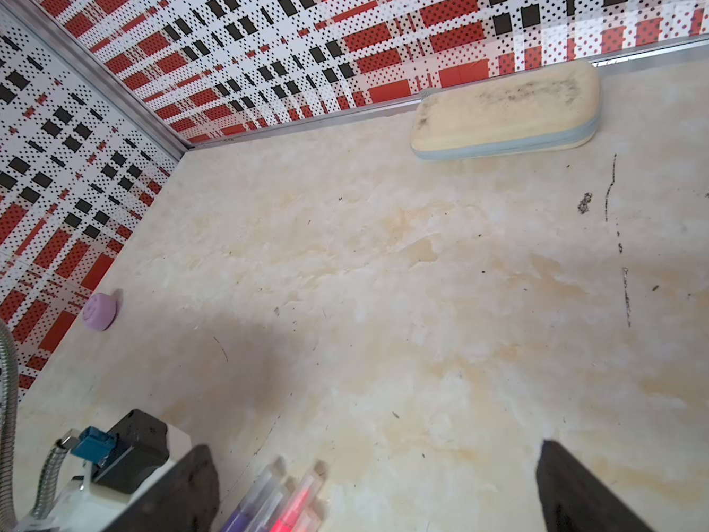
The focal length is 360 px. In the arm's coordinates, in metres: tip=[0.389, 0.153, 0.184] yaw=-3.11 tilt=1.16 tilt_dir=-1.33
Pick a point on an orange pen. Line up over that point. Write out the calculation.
Orange pen: pixel (307, 526)
Going straight down, the gripper lands at: (495, 520)
Error right in the image ≈ -0.136 m
Error up in the image ≈ -0.001 m
Image right, in the arm's axes = (cos(yaw), sin(yaw)) = (cos(-3.11), sin(-3.11)) = (-1.000, -0.032)
Image up, in the arm's axes = (-sin(yaw), cos(yaw)) = (0.032, -1.000)
Move = error right × image right + error up × image up = -0.136 × (-1.000, -0.032) + (-0.001) × (0.032, -1.000) = (0.136, 0.005) m
Target = tip + move = (0.389, 0.153) + (0.136, 0.005) = (0.525, 0.158) m
Distance to move = √(0.136² + 0.005²) = 0.136 m
Already lined up (within 0.02 m)? 0.136 ≥ 0.02, so no
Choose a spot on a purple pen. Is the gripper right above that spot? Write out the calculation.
Purple pen: pixel (265, 519)
Going straight down, the gripper lands at: (495, 520)
Error right in the image ≈ -0.178 m
Error up in the image ≈ 0.004 m
Image right, in the arm's axes = (cos(yaw), sin(yaw)) = (cos(-3.11), sin(-3.11)) = (-1.000, -0.032)
Image up, in the arm's axes = (-sin(yaw), cos(yaw)) = (0.032, -1.000)
Move = error right × image right + error up × image up = -0.178 × (-1.000, -0.032) + 0.004 × (0.032, -1.000) = (0.178, 0.002) m
Target = tip + move = (0.389, 0.153) + (0.178, 0.002) = (0.567, 0.155) m
Distance to move = √(0.178² + 0.002²) = 0.178 m
Lined up (within 0.02 m)? 0.178 ≥ 0.02, so no
